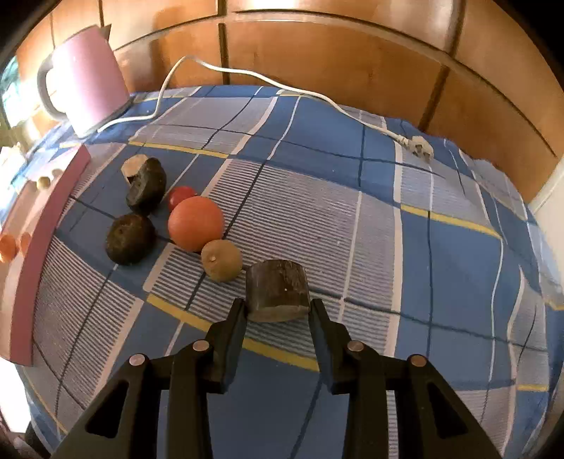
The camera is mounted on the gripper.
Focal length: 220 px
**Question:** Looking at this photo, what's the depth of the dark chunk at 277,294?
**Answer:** Approximately 10.3 centimeters.

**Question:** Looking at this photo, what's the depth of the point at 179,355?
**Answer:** Approximately 6.5 centimeters.

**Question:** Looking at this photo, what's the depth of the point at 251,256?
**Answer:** Approximately 15.1 centimeters.

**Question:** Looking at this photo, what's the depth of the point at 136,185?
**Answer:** Approximately 15.3 centimeters.

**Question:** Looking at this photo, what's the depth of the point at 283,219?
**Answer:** Approximately 16.9 centimeters.

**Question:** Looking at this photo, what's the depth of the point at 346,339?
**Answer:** Approximately 7.9 centimeters.

